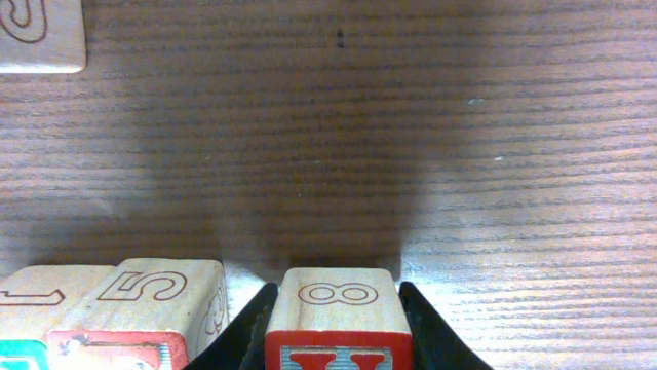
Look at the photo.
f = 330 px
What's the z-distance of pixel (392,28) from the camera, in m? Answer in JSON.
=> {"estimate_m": 0.081}
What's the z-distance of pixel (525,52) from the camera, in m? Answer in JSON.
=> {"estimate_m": 0.083}
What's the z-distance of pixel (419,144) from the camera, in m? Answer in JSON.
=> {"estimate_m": 0.090}
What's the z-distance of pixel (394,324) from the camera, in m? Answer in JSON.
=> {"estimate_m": 0.071}
